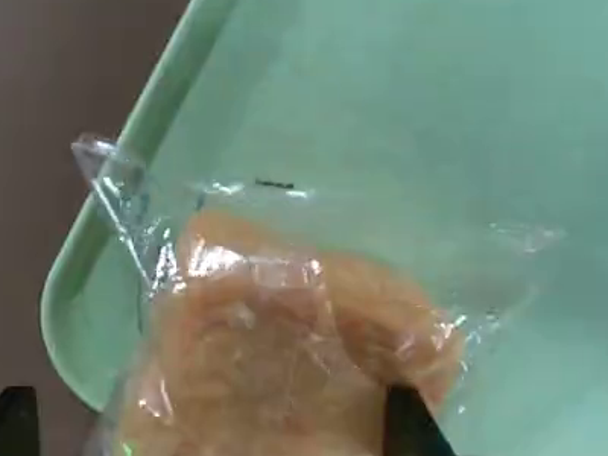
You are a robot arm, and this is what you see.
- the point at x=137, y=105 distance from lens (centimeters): 16
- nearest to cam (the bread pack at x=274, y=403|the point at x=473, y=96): bread pack at x=274, y=403
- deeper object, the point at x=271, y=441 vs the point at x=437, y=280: point at x=437, y=280
